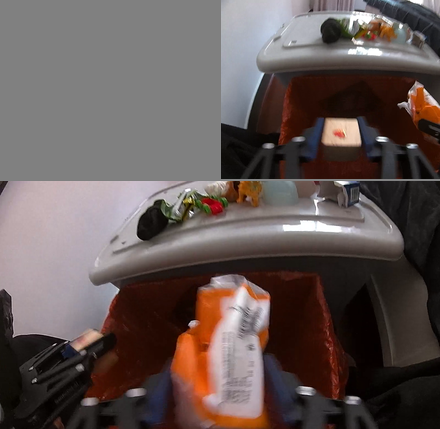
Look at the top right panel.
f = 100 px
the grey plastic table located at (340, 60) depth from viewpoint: 7.9 inches
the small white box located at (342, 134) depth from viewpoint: 3.2 inches
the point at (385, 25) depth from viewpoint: 9.9 inches
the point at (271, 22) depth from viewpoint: 22.1 inches
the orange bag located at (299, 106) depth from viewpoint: 9.3 inches
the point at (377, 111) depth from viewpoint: 14.1 inches
